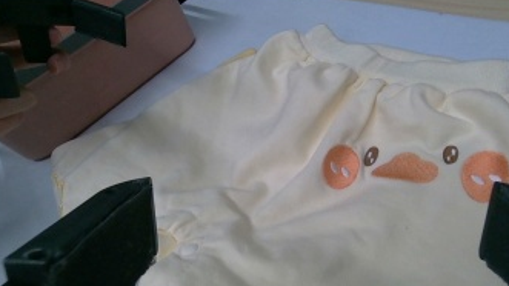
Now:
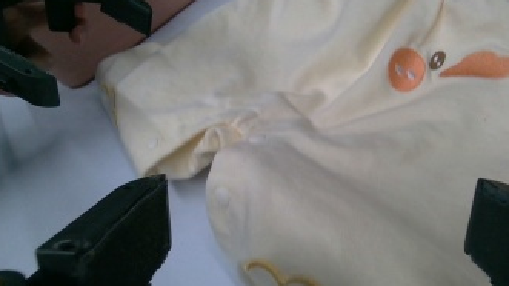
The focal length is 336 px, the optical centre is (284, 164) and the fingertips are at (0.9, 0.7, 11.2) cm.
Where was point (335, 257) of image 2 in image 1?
out of view
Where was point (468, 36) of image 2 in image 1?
[396, 135]
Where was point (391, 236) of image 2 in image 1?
out of view
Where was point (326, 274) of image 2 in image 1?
out of view
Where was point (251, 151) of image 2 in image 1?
[176, 272]
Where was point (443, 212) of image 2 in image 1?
out of view
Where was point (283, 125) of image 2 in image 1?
[217, 232]
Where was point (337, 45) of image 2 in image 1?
[278, 139]
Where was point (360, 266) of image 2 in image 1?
out of view
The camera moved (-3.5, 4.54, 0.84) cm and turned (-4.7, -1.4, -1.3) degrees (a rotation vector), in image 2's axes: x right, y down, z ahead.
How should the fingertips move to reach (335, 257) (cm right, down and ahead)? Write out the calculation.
Match in image 1: out of view, so can't triangulate
Depth ≈ 12.5 cm
Right of the camera = (x - centre x) × depth / focal length = (335 - 284) × 12.5 / 336 = 1.9 cm
Down from the camera = (y - centre y) × depth / focal length = (257 - 164) × 12.5 / 336 = 3.5 cm
From the fingertips = (right, down, depth) - fingertips = (1.9, 3.5, 12.5) - (0.9, 0.7, 11.2) = (1.0, 2.8, 1.3) cm
Would closing now pinch that exact spot? no
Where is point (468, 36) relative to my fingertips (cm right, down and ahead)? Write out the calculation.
Match in image 1: (396, 135)
Lens distortion: small
Without the rotation = (396, 135) rotated by (4.7, 1.4, 1.3) degrees = (407, 109)
Parallax in y = 109 - 36 = 73 px
Pixels from centre = 109 - 164 = -55 px
Depth = (focal length × move down - pixels from centre × move ahead) / parallax = (336 × 4.54 - (-55) × 0.84) / 73 = (1525.44 - (-46.2)) / 73 = 1571.64 / 73 = 21.5 cm
Right of the camera ≈ 11.9 cm
Down from the camera ≈ -8.4 cm
From the fingertips = (right, down, depth) - fingertips = (11.9, -8.4, 21.5) - (0.9, 0.7, 11.2) = (11.0, -9.1, 10.3) cm
Would closing now pinch that exact spot? no
